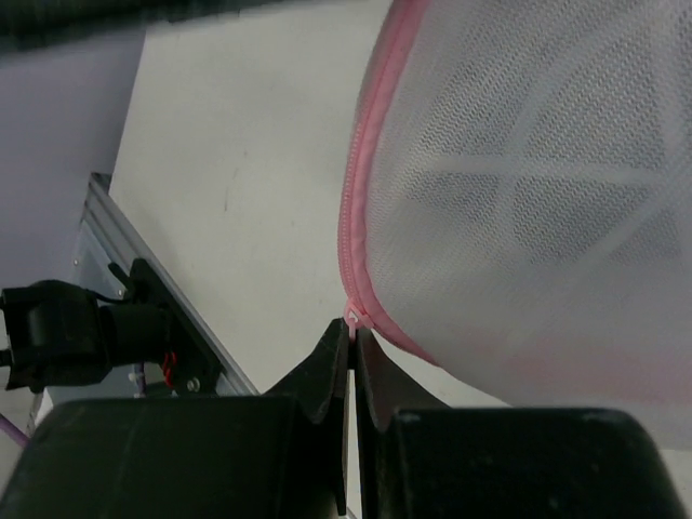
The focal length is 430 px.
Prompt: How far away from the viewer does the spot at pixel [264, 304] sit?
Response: Around 0.370 metres.

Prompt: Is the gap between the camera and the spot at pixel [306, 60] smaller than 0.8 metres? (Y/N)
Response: Y

